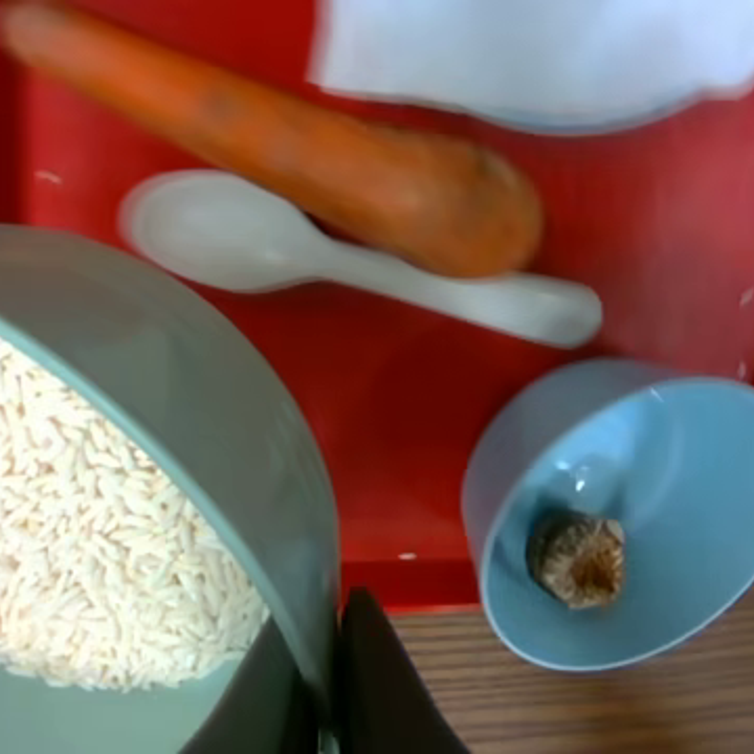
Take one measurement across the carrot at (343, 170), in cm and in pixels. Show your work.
Real span ≈ 13.8 cm
Endpoints: (34, 67), (539, 236)
Span in pixels = sqrt((539 - 34)^2 + (236 - 67)^2) = 533 px
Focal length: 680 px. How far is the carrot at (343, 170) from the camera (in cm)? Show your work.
Distance from the camera = focal length * real span / span in pixels = 680 * 13.8 / 533 = 17.6 cm
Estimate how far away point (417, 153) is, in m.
0.176
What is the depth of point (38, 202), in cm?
18.7
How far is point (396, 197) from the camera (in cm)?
17.7
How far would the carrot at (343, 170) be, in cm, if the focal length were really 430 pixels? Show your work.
Distance from the camera = focal length * real span / span in pixels = 430 * 13.8 / 533 = 11.1 cm
